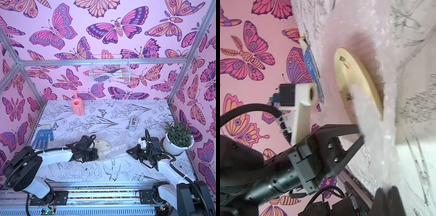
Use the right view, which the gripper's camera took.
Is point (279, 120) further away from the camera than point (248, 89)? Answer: Nope.
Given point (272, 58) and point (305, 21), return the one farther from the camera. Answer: Point (272, 58).
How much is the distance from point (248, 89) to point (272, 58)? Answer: About 0.140 m.
